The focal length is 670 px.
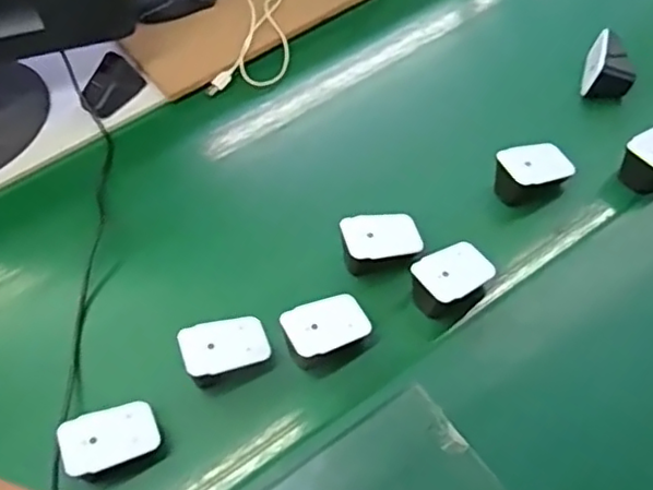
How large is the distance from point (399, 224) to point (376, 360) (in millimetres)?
123

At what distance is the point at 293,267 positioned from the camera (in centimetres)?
63.2

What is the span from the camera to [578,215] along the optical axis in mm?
631

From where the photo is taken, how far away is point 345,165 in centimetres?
70.1

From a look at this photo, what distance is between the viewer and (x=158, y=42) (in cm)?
76.9

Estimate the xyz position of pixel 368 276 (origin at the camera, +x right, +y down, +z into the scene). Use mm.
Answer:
(37, 28, 593)

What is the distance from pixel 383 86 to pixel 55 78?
0.377 m

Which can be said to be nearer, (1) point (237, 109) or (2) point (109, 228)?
(2) point (109, 228)

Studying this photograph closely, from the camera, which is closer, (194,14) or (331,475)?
(331,475)

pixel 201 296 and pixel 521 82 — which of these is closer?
pixel 201 296

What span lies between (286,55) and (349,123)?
0.387ft

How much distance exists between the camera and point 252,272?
2.043 ft

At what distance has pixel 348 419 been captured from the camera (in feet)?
1.698

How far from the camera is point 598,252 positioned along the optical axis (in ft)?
1.991

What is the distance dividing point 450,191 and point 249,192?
20.2 centimetres

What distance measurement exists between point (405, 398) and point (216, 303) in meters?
0.191

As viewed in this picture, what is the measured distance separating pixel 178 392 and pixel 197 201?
0.626ft

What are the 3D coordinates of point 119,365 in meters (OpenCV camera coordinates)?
(-0.176, 0.102, 0.565)

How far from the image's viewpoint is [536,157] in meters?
0.613

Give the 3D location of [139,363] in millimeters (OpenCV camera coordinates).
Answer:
(-159, 101, 565)

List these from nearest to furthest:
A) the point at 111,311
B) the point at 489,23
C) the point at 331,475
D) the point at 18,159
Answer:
1. the point at 331,475
2. the point at 111,311
3. the point at 18,159
4. the point at 489,23

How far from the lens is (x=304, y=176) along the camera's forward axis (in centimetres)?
69.1

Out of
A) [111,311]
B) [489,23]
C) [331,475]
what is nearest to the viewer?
[331,475]
